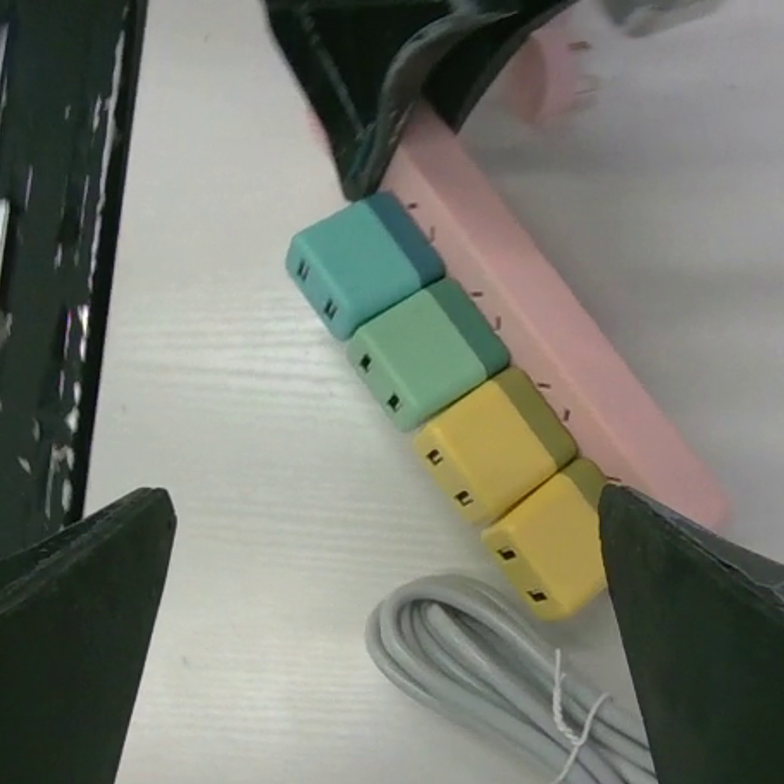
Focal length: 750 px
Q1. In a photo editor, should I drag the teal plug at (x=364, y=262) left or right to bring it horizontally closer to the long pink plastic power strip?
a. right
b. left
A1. a

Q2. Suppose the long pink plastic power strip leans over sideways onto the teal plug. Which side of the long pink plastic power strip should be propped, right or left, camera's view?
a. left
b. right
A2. a

